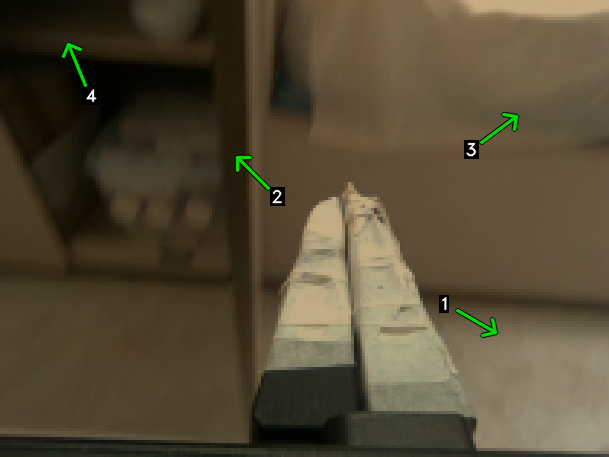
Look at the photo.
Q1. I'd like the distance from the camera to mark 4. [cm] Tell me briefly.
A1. About 67.9cm.

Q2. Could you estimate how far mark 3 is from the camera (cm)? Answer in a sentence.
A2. It's about 67.9cm away.

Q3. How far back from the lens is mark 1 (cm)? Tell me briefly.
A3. Roughly 91.3cm.

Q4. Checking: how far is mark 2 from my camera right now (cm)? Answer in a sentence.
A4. The depth is 20.7cm.

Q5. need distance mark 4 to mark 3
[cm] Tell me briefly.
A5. Straight line: 76.0cm.

